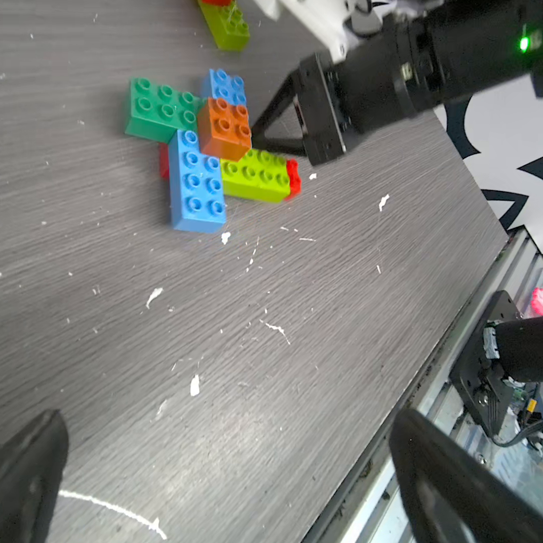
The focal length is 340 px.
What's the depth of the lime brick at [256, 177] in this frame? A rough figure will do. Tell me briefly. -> The distance from the camera to the lime brick at [256, 177] is 11 in.
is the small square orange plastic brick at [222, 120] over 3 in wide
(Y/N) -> N.
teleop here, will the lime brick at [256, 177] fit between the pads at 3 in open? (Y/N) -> Y.
